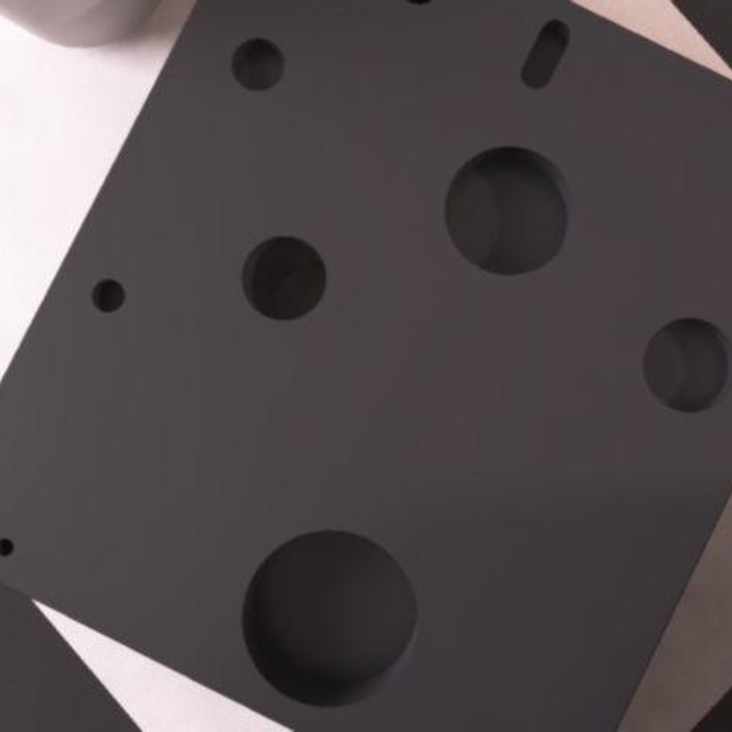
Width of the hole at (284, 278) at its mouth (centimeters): 2.1
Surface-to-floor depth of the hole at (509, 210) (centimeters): 1.2
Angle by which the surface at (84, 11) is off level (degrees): 83
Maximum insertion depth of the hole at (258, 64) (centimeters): 0.6
